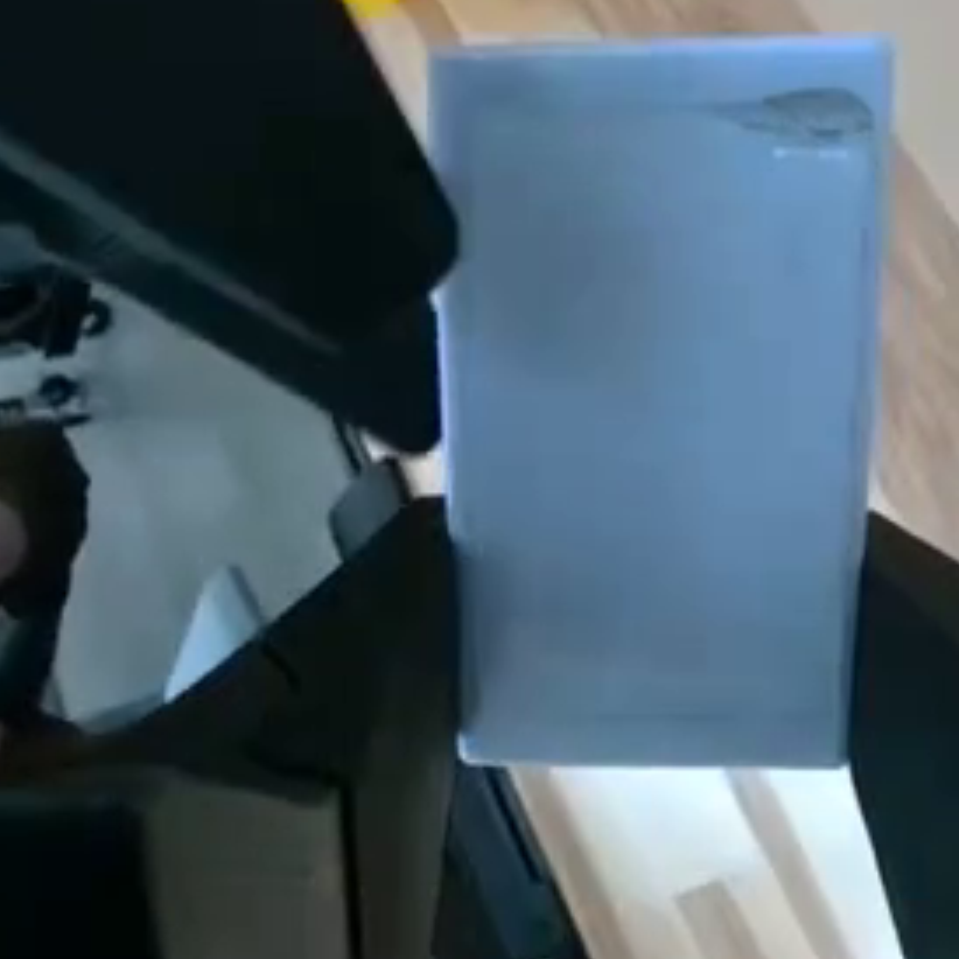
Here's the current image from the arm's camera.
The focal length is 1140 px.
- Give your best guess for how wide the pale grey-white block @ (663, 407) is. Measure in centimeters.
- 3.3 cm.
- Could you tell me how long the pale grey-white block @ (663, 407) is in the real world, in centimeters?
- 5.8 cm.
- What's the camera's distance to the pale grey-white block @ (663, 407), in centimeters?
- 8.8 cm.
